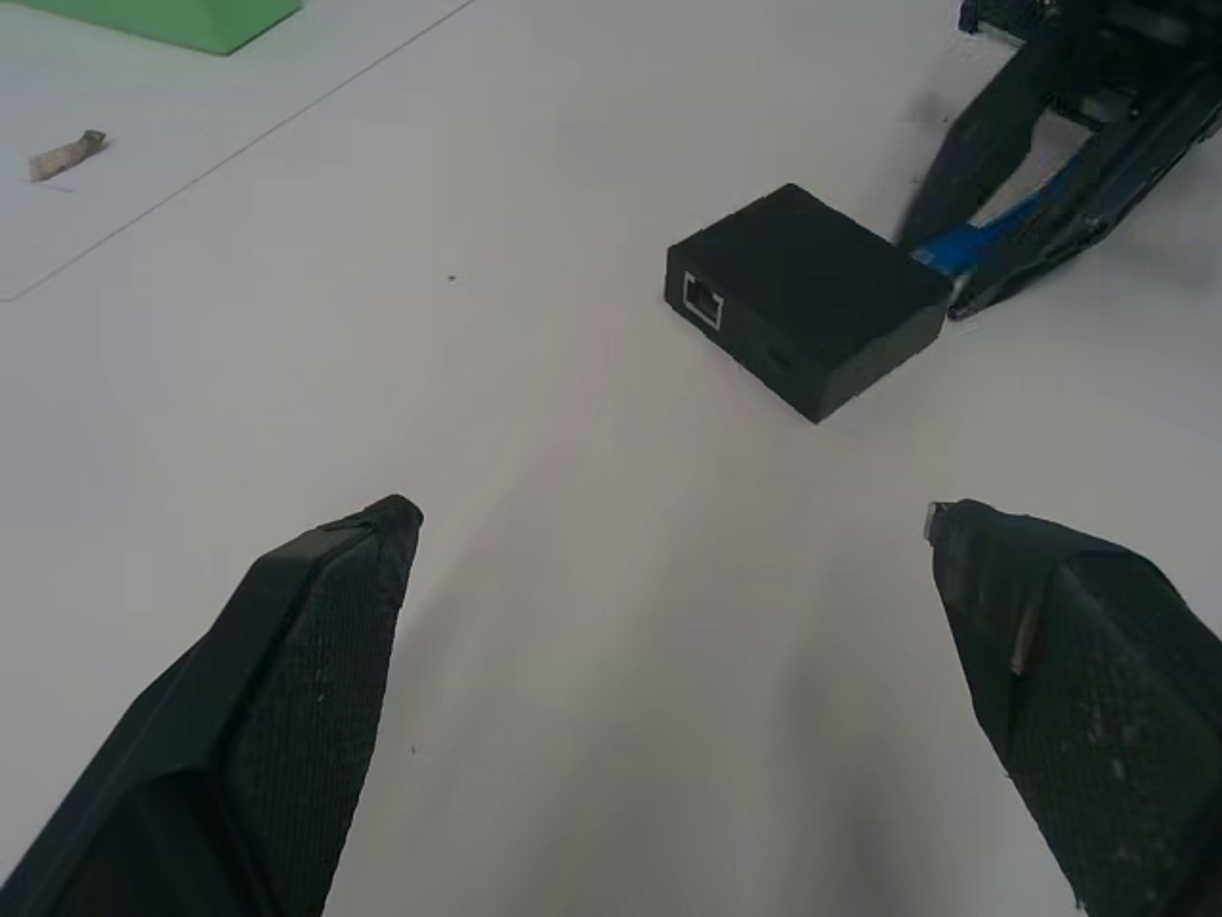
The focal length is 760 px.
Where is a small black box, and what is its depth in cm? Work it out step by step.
Pixel: (808, 297)
Edge pixels: (722, 222), (898, 366)
Size in pixels = sqrt((898 - 722)^2 + (366 - 222)^2) = 227 px
True size ≈ 6.0 cm
Depth = focal length * true size / size in pixels = 760 * 6.0 / 227 = 20.1 cm
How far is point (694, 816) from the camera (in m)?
0.128
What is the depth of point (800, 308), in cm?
18.3
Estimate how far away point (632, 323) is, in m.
0.208
